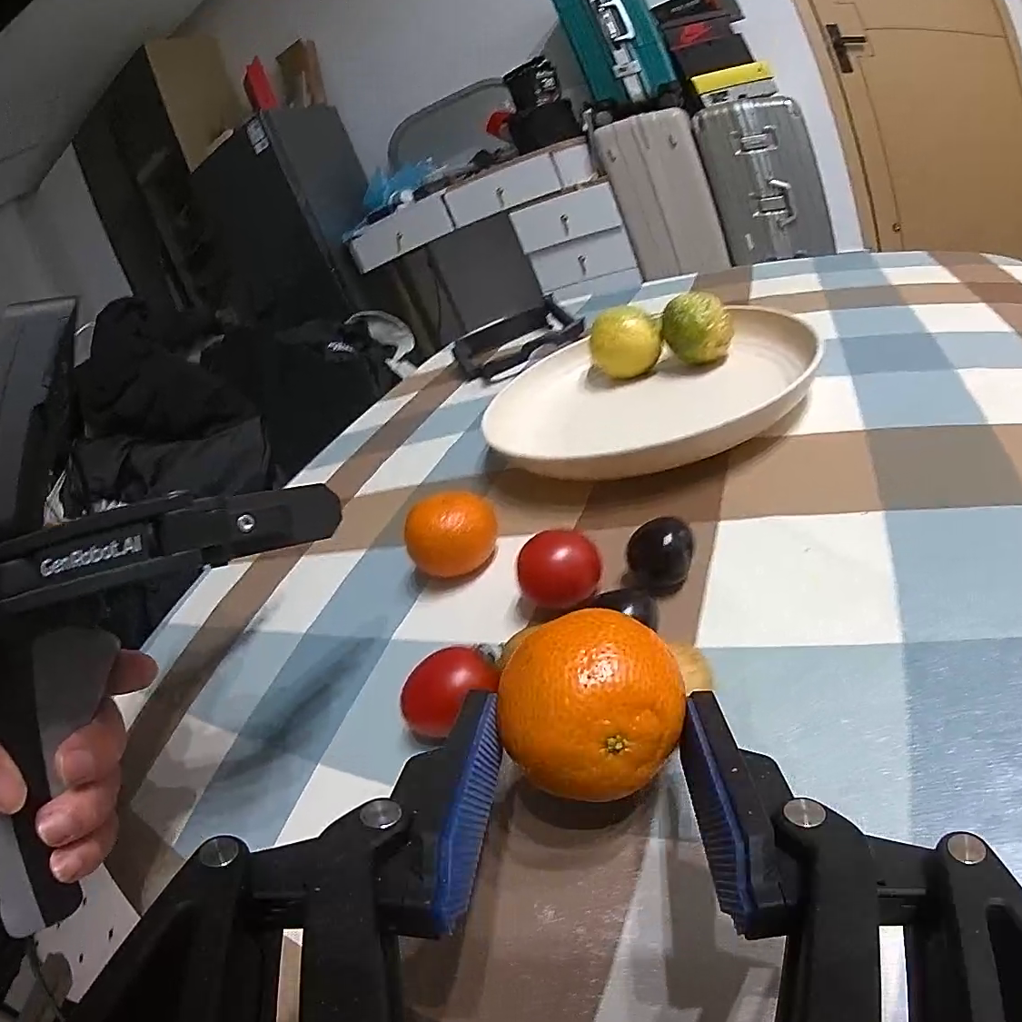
Input: After exchanging the positions of the red tomato @ [434, 692] and the orange @ [590, 692], would the camera see the orange @ [590, 692] as the nearer of the two?
Output: no
Input: If the red tomato @ [434, 692] were pushed toward the left edge of the photo, would it get horizontally farther from the orange @ [590, 692]?
Output: yes
Input: If a crop box centered on the orange @ [590, 692] were slid until it was centered on the red tomato @ [434, 692], would it slide left or right?
Output: left
